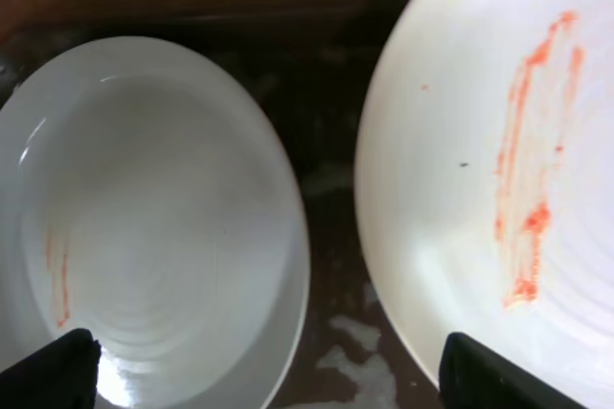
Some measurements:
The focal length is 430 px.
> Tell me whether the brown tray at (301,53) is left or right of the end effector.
right
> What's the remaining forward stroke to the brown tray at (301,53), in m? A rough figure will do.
0.11
